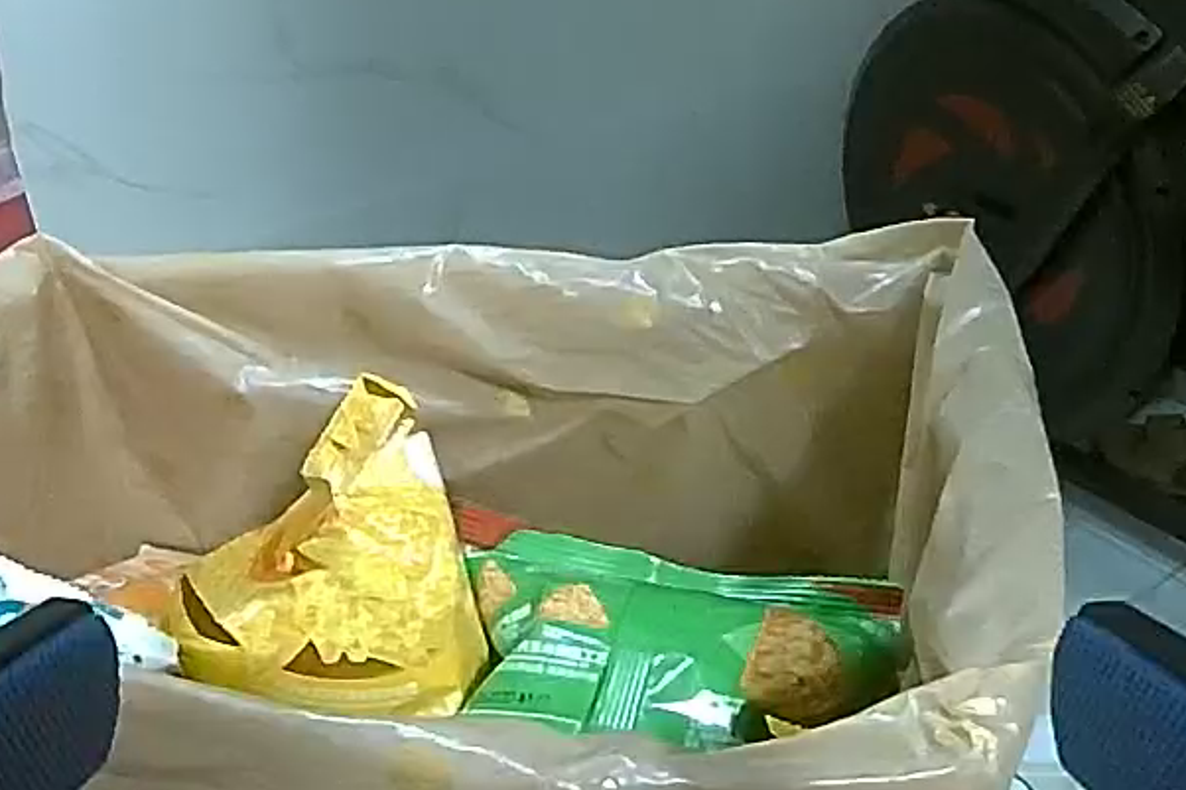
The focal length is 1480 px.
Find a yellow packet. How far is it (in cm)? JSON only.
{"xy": [331, 607], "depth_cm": 33.4}
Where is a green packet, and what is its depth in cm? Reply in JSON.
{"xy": [605, 635], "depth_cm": 34.4}
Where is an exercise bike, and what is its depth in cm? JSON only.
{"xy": [1064, 101], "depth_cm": 130.4}
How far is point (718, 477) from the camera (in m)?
0.41
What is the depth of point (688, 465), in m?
0.41
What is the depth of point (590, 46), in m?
1.50
